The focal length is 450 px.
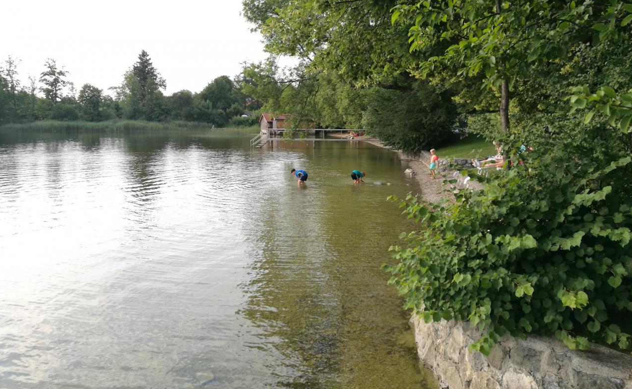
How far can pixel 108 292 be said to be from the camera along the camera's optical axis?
26.5ft

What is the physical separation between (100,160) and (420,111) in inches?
871

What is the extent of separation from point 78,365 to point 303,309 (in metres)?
3.18

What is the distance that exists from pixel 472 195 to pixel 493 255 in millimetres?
916

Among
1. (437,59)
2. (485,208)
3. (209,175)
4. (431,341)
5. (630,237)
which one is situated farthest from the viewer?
(209,175)

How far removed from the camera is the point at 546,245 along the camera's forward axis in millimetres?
4224

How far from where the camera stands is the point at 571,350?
3903 mm

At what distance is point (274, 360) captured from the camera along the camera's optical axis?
583 cm

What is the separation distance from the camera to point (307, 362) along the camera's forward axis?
18.8 feet

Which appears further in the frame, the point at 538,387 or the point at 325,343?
the point at 325,343

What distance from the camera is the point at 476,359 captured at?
4432 mm

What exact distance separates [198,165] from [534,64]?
2347cm

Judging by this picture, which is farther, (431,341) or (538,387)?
(431,341)

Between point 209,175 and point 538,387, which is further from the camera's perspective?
point 209,175

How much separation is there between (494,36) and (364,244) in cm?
608

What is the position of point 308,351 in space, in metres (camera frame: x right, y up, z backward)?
(-0.10, -2.08, -6.00)

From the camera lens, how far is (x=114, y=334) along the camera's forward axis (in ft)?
21.5

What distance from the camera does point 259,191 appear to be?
18.7m

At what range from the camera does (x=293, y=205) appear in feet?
51.0

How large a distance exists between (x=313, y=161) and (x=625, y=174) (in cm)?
2748

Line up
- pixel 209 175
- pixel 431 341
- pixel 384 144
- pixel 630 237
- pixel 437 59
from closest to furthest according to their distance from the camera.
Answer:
pixel 630 237, pixel 431 341, pixel 437 59, pixel 209 175, pixel 384 144

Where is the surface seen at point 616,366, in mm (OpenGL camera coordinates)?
(2445, -1400, -3671)

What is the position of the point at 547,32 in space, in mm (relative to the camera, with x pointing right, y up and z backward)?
(2655, 1852, -5169)
